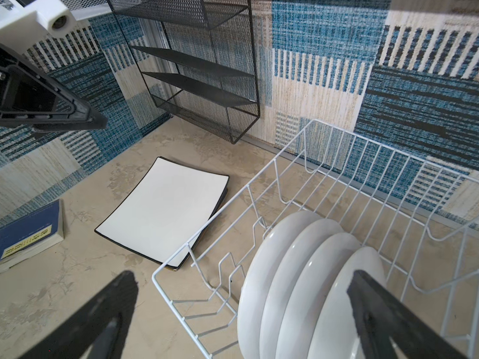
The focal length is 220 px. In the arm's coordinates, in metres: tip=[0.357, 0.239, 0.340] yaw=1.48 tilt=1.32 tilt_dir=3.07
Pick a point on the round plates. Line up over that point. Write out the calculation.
Round plates: pixel (293, 273)
Where the gripper would land: below the image
Offset right in the image ≈ 0.042 m
Offset up in the image ≈ 0.064 m
Image right, in the arm's axes = (cos(yaw), sin(yaw)) = (cos(1.48), sin(1.48)) = (0.091, 0.996)
Image up, in the arm's axes = (-sin(yaw), cos(yaw)) = (-0.996, 0.091)
Move = offset right × image right + offset up × image up = 0.042 × (0.091, 0.996) + 0.064 × (-0.996, 0.091) = (-0.060, 0.048) m
New position = tip + move = (0.357, 0.239) + (-0.060, 0.048) = (0.297, 0.287) m
Distance to move = √((-0.060)² + 0.048²) = 0.077 m
Lined up already (within 0.02 m)? 0.077 ≥ 0.02, so no
